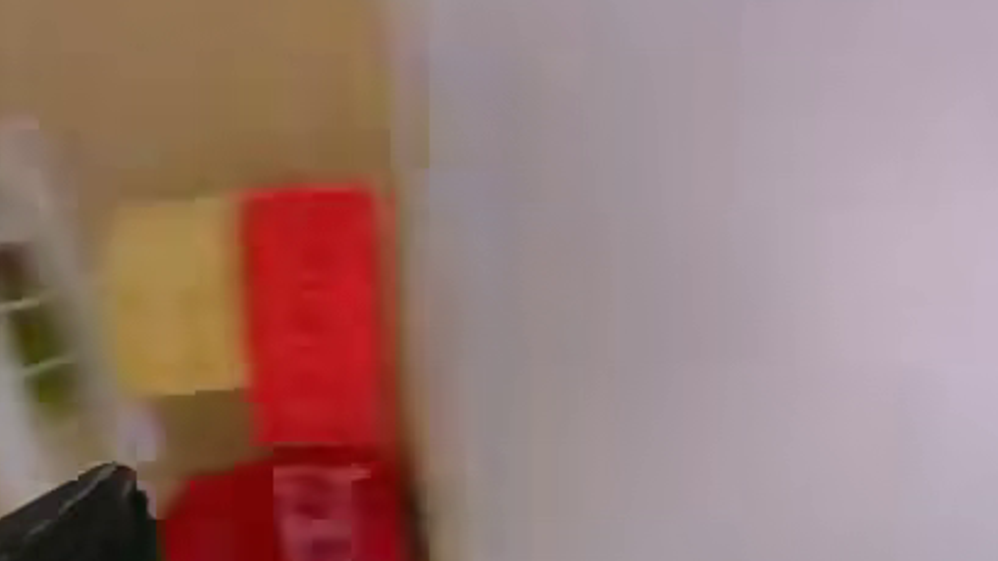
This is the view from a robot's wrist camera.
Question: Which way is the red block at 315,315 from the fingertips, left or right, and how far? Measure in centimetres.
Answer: Left 7.2 cm

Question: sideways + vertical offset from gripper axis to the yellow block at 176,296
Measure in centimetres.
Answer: Left 10.4 cm, down 5.4 cm

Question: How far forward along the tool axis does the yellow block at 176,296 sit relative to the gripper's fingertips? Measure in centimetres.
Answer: 12.3 cm

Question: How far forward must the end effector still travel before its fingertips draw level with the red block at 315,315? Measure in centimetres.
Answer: 12.4 cm

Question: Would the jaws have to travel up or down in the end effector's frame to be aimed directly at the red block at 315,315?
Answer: Down

